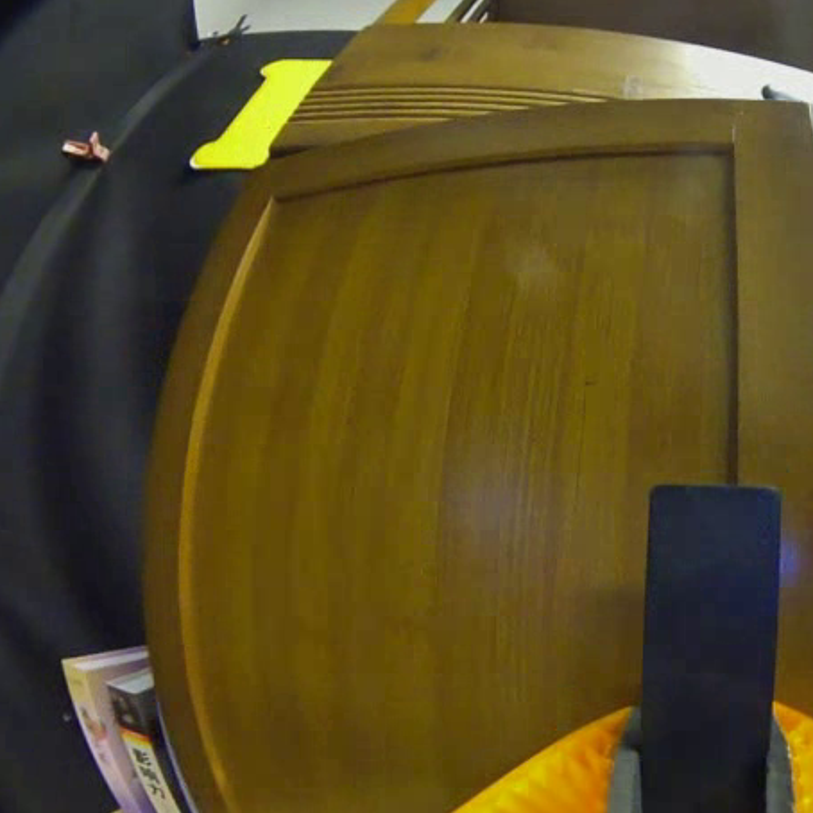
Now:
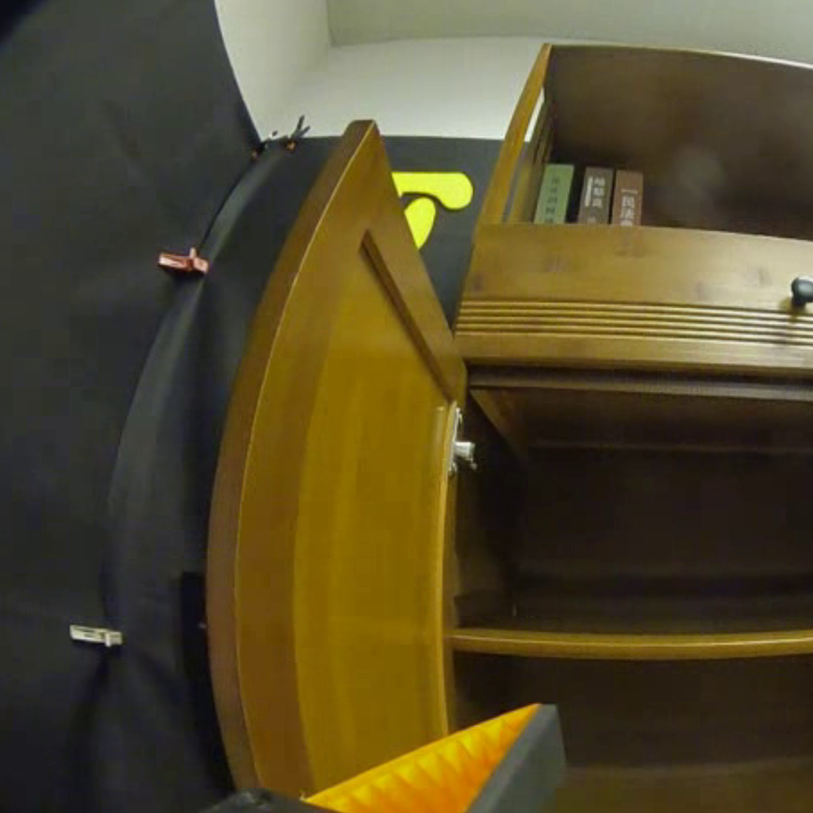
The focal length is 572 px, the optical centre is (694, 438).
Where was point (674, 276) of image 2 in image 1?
[601, 73]
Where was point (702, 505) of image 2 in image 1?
hidden
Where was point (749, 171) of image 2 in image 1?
hidden
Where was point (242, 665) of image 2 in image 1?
on the gripper
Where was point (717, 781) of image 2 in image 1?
hidden
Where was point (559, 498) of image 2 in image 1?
hidden
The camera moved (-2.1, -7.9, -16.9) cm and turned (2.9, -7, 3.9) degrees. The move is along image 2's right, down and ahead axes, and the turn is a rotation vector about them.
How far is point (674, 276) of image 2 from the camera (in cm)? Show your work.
In image 1: (601, 73)
Lens distortion: too large to triangulate
Depth by eye ≈ 46.7 cm
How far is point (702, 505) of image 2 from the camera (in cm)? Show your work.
In image 1: hidden, so can't triangulate
Depth by eye ≈ 73.5 cm
